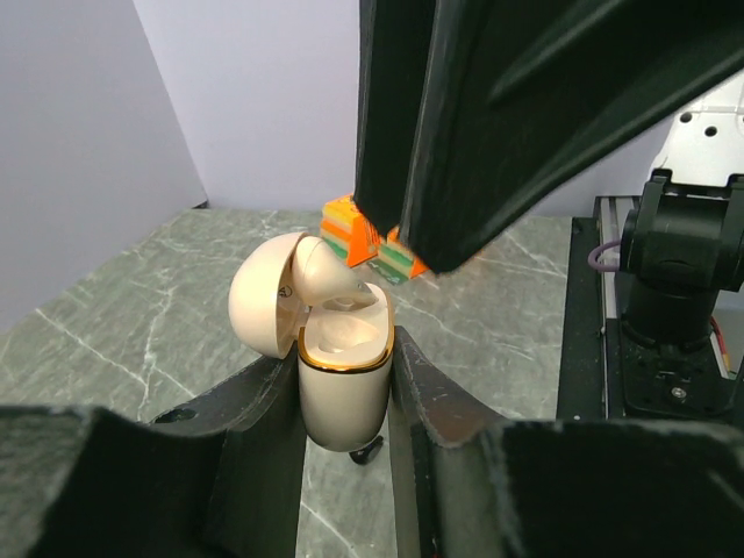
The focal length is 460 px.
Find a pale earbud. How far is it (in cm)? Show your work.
Location: (321, 278)
Opposite edges: (304, 303), (344, 264)
Size in the image = sqrt((344 - 304)**2 + (303 - 264)**2) = 56 px
True size ~ 1.4 cm
Distance from the camera = focal length * true size / size in the image = 460 * 1.4 / 56 = 11.5 cm
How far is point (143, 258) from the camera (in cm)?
73.6
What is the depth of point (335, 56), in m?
0.663
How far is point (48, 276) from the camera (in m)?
0.672
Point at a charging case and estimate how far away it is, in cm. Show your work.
Location: (287, 295)
Opposite edges: (261, 244), (384, 415)
Size in the image = sqrt((384 - 261)**2 + (415 - 244)**2) = 211 px
True size ~ 5.1 cm
Distance from the camera = focal length * true size / size in the image = 460 * 5.1 / 211 = 11.1 cm
